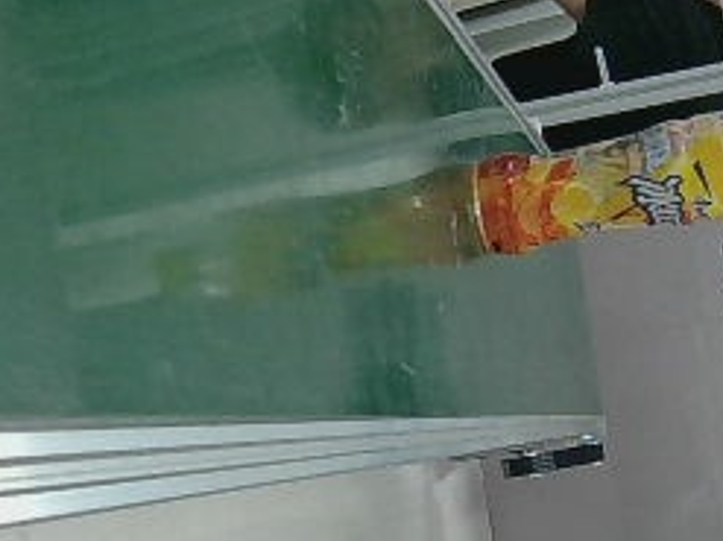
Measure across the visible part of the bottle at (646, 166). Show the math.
Actual size ≈ 6.1 cm
Edges: (639, 132), (658, 224)
Size in pixels = √((658 - 639)² + (224 - 132)²) = 94 px
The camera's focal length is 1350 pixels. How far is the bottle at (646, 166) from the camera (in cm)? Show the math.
Depth = focal length · actual size / size in pixels = 1350 · 6.1 / 94 = 87.6 cm
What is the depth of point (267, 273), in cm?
43.2
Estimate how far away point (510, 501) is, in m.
1.773
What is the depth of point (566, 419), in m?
1.176
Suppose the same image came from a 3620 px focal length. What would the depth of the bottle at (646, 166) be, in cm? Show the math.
Depth = focal length · actual size / size in pixels = 3620 · 6.1 / 94 = 234.9 cm
